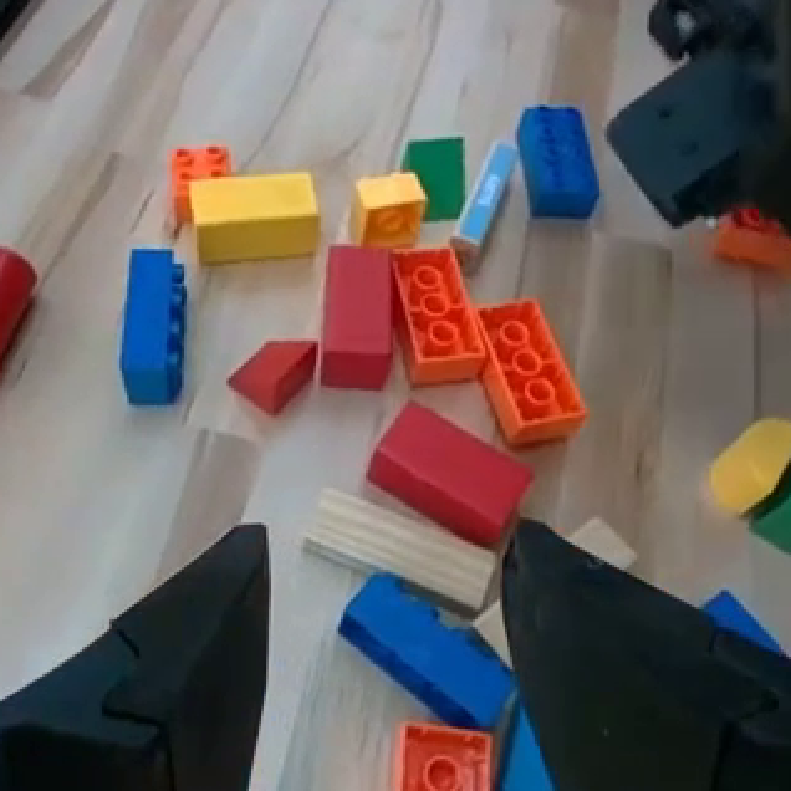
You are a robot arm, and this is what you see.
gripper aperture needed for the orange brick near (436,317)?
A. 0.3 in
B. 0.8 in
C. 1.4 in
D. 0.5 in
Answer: C
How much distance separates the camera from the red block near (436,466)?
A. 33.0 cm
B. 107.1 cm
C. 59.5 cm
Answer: A
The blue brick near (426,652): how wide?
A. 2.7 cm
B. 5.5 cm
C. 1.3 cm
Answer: A
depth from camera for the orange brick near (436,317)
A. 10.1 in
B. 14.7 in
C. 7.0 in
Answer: B
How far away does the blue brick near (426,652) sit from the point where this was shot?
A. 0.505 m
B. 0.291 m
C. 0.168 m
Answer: B
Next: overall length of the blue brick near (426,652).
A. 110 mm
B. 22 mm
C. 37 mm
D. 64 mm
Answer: D
